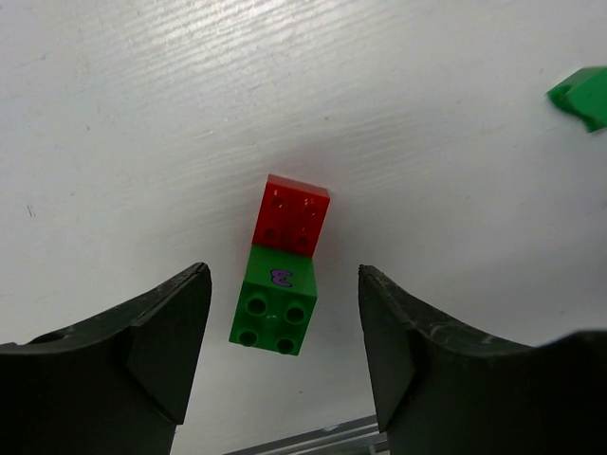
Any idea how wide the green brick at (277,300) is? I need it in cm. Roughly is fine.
Around 3 centimetres, I'd say.
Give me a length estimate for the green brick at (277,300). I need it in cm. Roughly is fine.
Estimated 5 centimetres.
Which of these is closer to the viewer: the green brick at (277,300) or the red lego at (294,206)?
That's the green brick.
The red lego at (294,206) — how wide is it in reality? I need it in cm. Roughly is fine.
3 centimetres, roughly.
